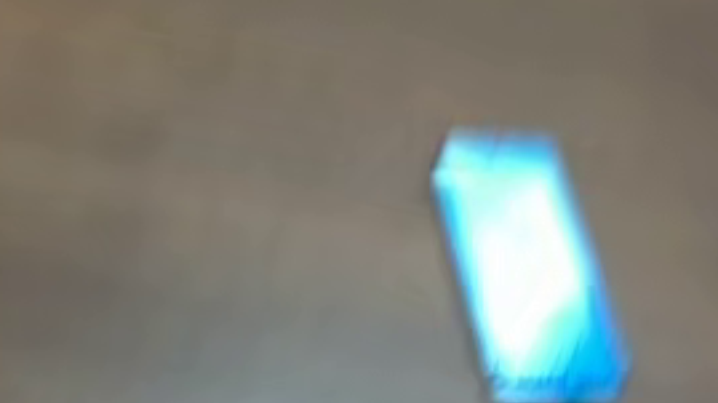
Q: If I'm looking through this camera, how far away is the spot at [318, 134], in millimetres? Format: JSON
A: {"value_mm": 564}
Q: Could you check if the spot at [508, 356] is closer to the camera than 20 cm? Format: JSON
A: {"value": false}
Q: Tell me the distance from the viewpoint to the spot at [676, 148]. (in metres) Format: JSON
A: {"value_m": 0.649}
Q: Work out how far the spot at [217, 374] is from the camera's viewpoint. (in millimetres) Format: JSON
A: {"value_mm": 447}
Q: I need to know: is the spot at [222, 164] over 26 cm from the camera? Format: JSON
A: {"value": true}
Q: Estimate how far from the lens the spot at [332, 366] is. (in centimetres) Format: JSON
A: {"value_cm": 47.1}
